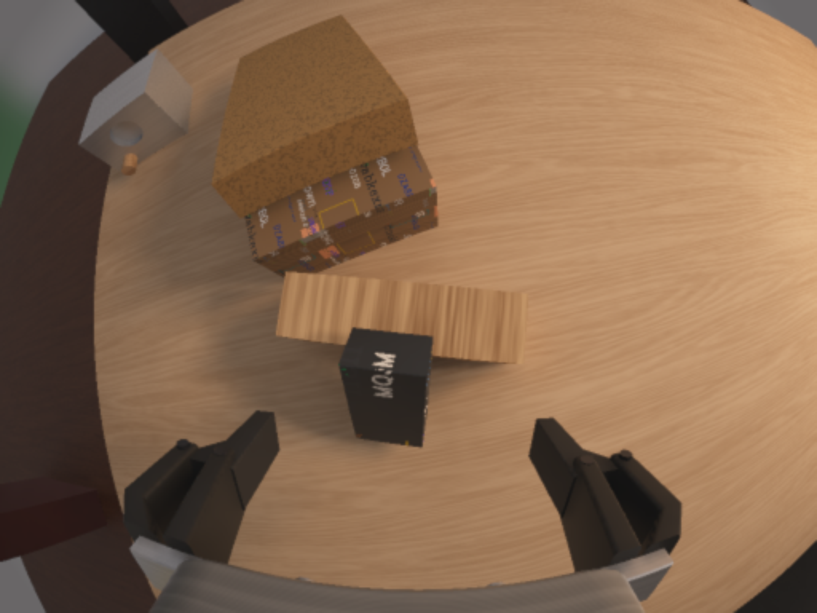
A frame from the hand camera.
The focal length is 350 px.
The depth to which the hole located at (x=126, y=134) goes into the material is 0.01 meters.
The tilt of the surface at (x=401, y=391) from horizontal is 49 deg.
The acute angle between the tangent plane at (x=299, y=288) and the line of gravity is 90 deg.
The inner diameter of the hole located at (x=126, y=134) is 0.04 meters.
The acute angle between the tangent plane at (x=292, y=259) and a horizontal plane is 90 deg.
